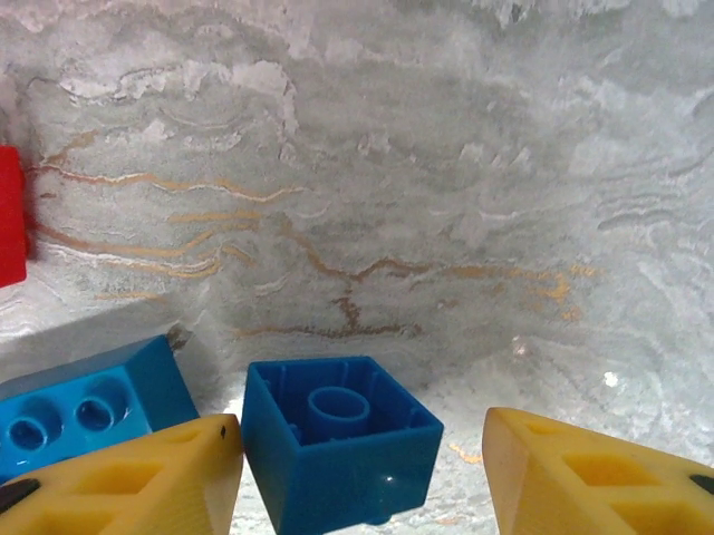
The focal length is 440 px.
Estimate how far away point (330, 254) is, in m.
0.106
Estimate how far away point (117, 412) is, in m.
0.093
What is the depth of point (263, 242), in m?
0.106
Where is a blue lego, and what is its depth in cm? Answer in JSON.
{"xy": [340, 443], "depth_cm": 7.8}
